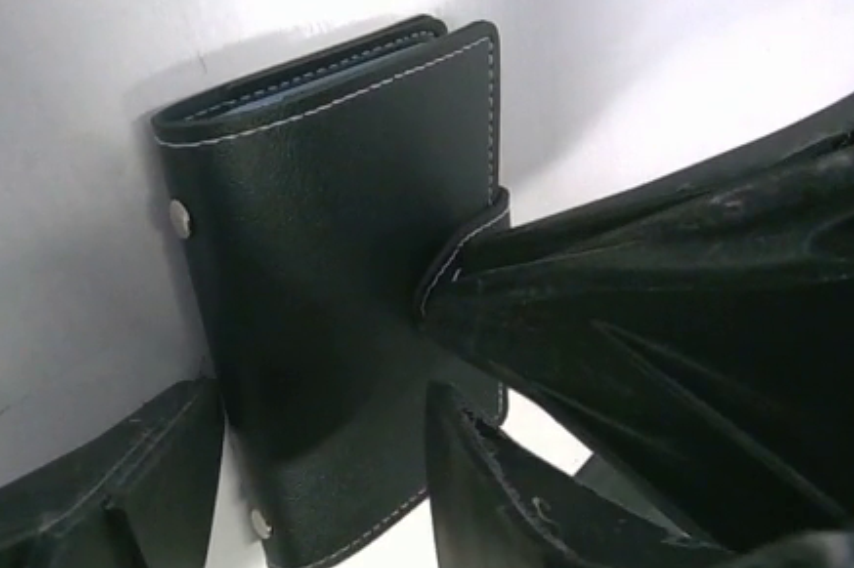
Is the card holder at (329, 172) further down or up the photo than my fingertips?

up

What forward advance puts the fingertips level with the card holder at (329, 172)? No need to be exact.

0.02 m

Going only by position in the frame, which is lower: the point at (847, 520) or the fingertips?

the point at (847, 520)

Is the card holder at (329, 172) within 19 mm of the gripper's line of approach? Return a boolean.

false

